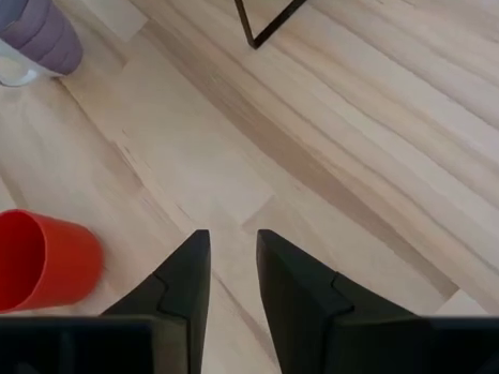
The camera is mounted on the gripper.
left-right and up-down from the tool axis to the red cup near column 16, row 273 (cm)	left 19.3; down 14.5
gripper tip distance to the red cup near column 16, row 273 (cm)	30.6
